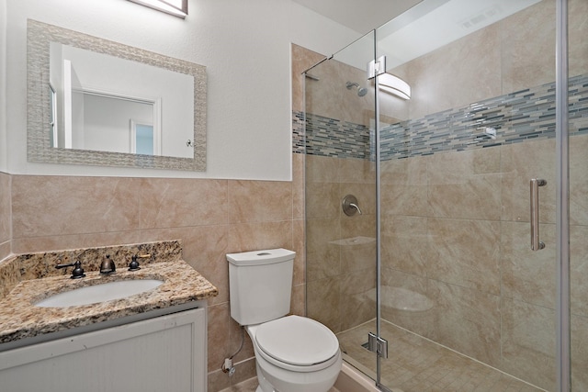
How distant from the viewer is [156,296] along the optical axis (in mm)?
923

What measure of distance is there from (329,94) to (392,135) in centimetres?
55

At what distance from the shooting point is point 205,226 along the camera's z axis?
1.56 metres

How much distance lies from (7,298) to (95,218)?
44 centimetres

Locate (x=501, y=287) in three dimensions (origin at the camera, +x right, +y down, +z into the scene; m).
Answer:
(1.15, 0.51, 1.49)

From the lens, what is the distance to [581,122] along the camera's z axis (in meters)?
1.18

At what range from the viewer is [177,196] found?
1474 millimetres

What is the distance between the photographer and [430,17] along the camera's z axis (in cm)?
152

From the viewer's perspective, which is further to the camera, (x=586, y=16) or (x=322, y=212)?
(x=322, y=212)

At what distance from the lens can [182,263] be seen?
1367mm

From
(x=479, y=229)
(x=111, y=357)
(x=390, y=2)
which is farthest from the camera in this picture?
(x=390, y=2)

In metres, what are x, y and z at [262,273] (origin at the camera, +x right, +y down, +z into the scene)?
(-0.18, 0.45, 1.56)

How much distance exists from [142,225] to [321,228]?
113 cm

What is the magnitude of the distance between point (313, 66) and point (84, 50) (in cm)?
135

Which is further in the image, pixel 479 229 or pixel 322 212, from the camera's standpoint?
pixel 322 212

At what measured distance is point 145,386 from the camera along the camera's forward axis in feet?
2.91

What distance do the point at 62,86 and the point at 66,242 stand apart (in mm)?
708

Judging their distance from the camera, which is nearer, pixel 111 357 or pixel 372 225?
pixel 111 357

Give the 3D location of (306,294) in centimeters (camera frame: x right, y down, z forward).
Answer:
(9, 73, 200)

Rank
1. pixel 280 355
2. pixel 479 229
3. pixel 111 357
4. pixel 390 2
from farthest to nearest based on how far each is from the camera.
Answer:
pixel 390 2, pixel 479 229, pixel 280 355, pixel 111 357

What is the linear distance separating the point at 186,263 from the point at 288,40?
1640 millimetres

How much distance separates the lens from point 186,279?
112 cm

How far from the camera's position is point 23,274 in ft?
3.62
